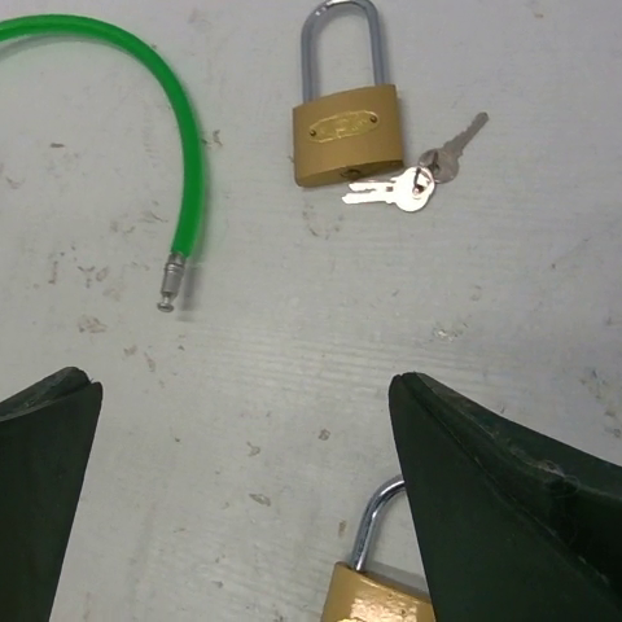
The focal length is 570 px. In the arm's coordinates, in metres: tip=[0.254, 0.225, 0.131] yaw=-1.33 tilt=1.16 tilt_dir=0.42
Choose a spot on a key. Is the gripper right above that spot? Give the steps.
Key: at (437, 158)
Where the gripper would land: (350, 413)
Offset right in the picture ≈ 0.050 m
Offset up in the picture ≈ 0.127 m
Picture right, in the arm's axes = (cos(yaw), sin(yaw)) = (cos(-1.33), sin(-1.33)) = (0.238, -0.971)
Picture up, in the arm's axes = (-sin(yaw), cos(yaw)) = (0.971, 0.238)
Move = offset right * picture right + offset up * picture up = 0.050 * (0.238, -0.971) + 0.127 * (0.971, 0.238) = (0.135, -0.018) m
New position = tip + move = (0.254, 0.225) + (0.135, -0.018) = (0.389, 0.207) m
Length of the move = sqrt(0.135^2 + (-0.018)^2) = 0.136 m
Lined up (within 0.02 m)? 0.136 >= 0.02, so no
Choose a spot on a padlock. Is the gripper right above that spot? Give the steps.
Padlock: at (346, 123)
Where the gripper would land: (350, 413)
Offset right in the picture ≈ 0.006 m
Offset up in the picture ≈ 0.148 m
Picture right, in the arm's axes = (cos(yaw), sin(yaw)) = (cos(-1.33), sin(-1.33)) = (0.238, -0.971)
Picture up, in the arm's axes = (-sin(yaw), cos(yaw)) = (0.971, 0.238)
Move = offset right * picture right + offset up * picture up = 0.006 * (0.238, -0.971) + 0.148 * (0.971, 0.238) = (0.145, 0.029) m
New position = tip + move = (0.254, 0.225) + (0.145, 0.029) = (0.399, 0.254) m
Length of the move = sqrt(0.145^2 + 0.029^2) = 0.148 m
Lined up (within 0.02 m)? 0.148 >= 0.02, so no
